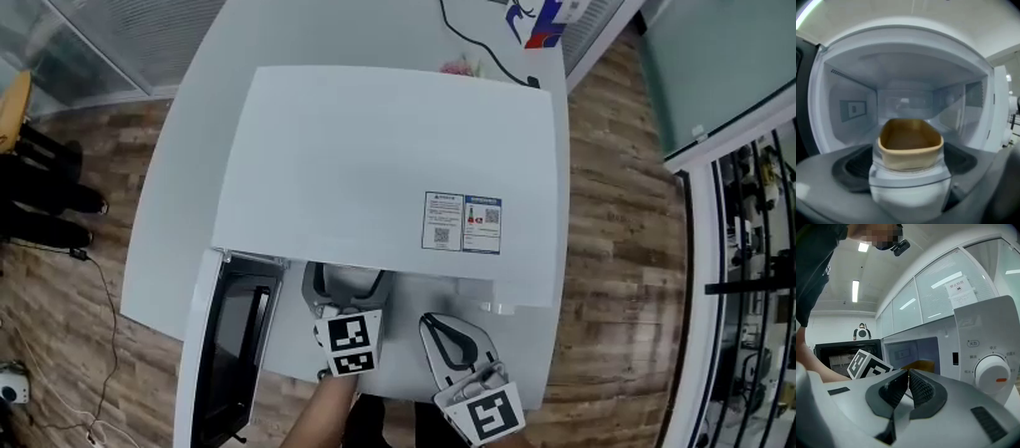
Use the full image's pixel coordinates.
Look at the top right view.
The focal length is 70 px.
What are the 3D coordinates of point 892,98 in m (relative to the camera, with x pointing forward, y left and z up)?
(0.333, 0.078, 0.069)

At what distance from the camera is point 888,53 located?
0.07 metres

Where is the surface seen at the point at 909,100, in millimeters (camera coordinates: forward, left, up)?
(344, -8, 59)

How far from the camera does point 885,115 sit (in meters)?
0.35

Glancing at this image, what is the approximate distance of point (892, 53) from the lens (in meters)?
0.07

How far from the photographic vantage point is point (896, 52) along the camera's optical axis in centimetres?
7.0

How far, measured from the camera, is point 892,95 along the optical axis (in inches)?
12.95

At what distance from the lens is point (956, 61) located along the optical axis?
0.241ft

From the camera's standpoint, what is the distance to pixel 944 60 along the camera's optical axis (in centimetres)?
8.0

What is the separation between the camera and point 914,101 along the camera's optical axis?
34.7 cm

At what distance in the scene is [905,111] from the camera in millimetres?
356
